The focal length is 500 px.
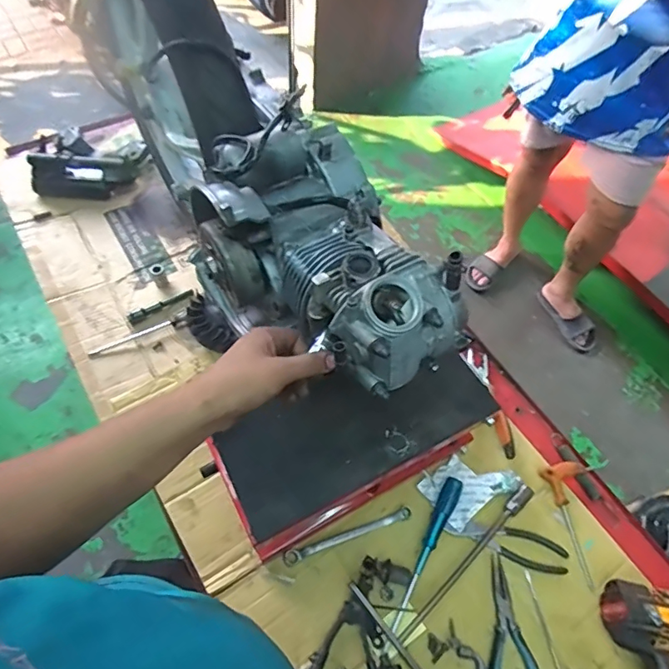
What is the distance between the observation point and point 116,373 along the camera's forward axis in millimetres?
841

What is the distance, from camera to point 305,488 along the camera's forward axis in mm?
604

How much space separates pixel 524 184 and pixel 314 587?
4.589ft

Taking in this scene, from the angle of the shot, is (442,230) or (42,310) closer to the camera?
(42,310)

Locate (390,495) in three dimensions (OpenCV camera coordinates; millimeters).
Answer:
(86, 245, 762)

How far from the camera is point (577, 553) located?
0.728 meters

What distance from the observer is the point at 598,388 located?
1703mm

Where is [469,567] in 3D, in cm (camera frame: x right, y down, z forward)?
(19.1, 32.8, 70.5)

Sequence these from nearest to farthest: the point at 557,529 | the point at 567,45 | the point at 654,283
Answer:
the point at 557,529 → the point at 567,45 → the point at 654,283

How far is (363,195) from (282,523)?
0.399 metres

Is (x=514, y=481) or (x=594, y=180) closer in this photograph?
(x=514, y=481)

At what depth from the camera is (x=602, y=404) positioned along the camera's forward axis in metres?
1.677

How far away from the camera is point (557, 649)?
672 mm

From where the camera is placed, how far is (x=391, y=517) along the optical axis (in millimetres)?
742

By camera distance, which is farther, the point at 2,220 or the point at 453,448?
the point at 2,220

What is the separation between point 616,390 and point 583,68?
102.6 cm

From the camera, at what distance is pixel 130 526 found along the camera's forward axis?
137.5 cm

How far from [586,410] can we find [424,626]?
1.264m

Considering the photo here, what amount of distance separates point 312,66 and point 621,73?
5.048ft

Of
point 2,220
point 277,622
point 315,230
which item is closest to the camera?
point 315,230

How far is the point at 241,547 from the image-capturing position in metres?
0.709

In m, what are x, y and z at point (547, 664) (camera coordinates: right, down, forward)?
(0.282, 0.437, 0.663)

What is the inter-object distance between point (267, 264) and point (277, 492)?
27.3 cm
